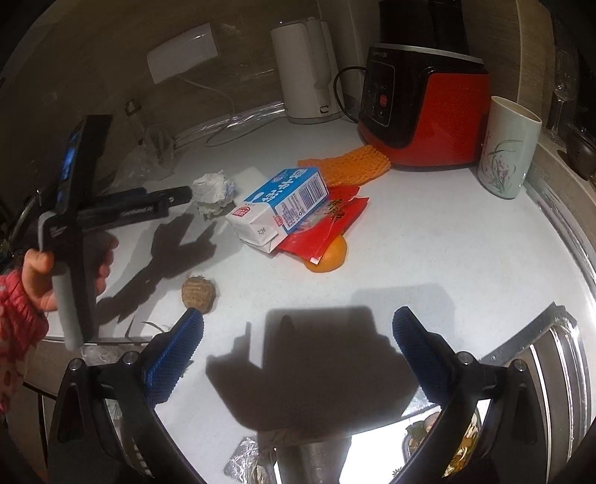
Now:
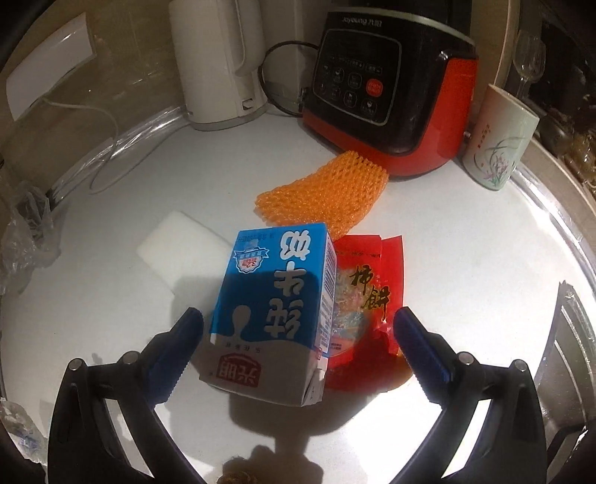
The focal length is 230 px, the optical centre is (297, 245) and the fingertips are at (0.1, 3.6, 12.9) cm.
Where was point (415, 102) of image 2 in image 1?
[405, 110]
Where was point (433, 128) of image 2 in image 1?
[424, 131]
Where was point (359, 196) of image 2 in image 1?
[361, 171]
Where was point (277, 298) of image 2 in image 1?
[275, 190]
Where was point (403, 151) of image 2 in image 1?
[398, 146]
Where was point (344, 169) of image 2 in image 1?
[360, 156]
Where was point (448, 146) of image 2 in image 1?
[454, 152]
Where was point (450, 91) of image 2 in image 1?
[438, 101]
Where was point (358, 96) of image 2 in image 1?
[376, 107]
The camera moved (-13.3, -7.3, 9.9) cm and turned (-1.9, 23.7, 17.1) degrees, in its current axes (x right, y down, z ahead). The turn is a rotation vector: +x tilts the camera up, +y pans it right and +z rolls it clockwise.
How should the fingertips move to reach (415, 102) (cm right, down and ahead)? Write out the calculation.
Same point in image 1: (405, 110)
Lens distortion: too large to triangulate
Depth by eye: about 16.4 cm
Right of the camera: about 11.1 cm
Down from the camera: about -13.4 cm
Offset = (right, down, depth) - fingertips = (11.1, -13.4, 16.4) - (0.1, 3.6, 12.9) = (11.0, -17.0, 3.5) cm
Is that point where the fingertips would close? no
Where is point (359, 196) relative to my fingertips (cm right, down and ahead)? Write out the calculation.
Same point in image 1: (361, 171)
Lens distortion: small
Corrected for the turn = (361, 171) rotated by (1.9, -23.7, -17.1) degrees = (240, 162)
Shift in x = 240 - 359 = -119 px
Pixels from centre = 240 - 297 = -57 px
Depth = (focal length * move right - pixels from centre * move ahead) / shift = (230 * (-13.3) - (-57) * 9.9) / (-119) = (-3059 - (-564.3)) / (-119) = -2494.7 / (-119) = 21.0 cm
Right of the camera: about 5.9 cm
Down from the camera: about -4.6 cm
Offset = (right, down, depth) - fingertips = (5.9, -4.6, 21.0) - (0.1, 3.6, 12.9) = (5.8, -8.2, 8.1) cm
Is that point where the fingertips would close? no
